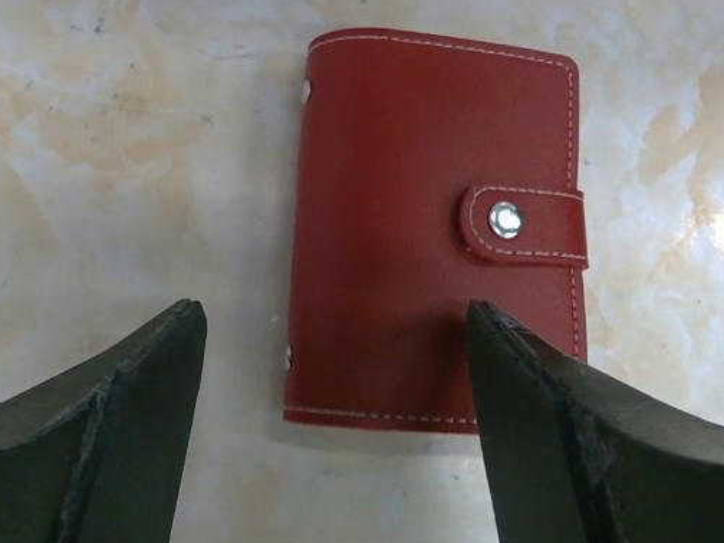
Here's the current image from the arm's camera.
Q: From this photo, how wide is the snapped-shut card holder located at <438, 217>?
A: I'd estimate 3.0 in.
